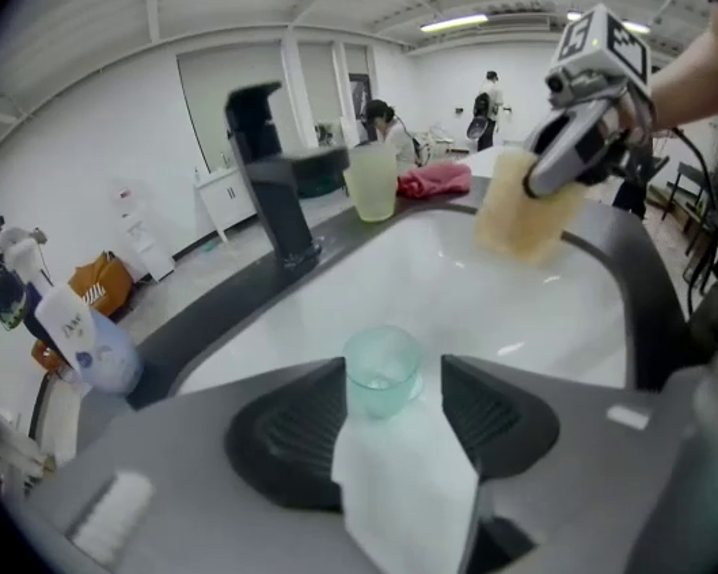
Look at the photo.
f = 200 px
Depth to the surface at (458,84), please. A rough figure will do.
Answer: 263cm.
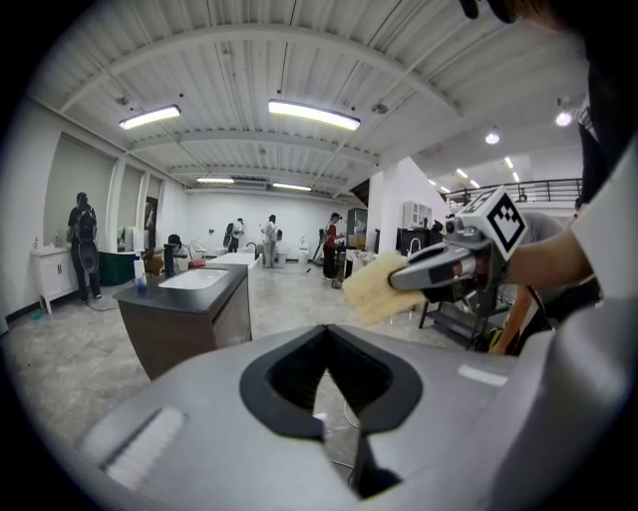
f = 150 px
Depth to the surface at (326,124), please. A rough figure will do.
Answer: 205cm.
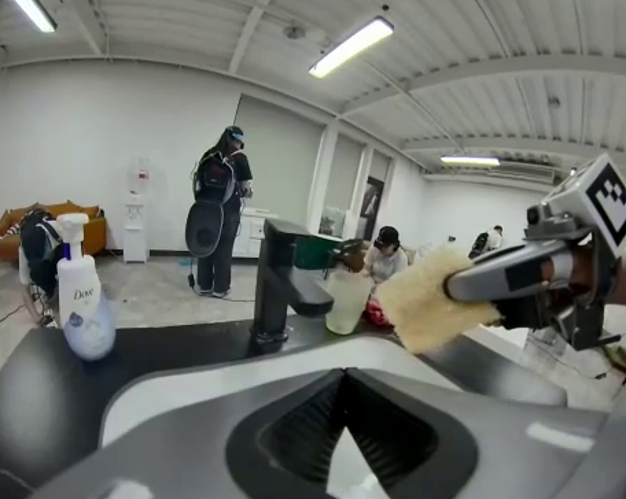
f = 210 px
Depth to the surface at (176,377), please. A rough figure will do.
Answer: 21cm.
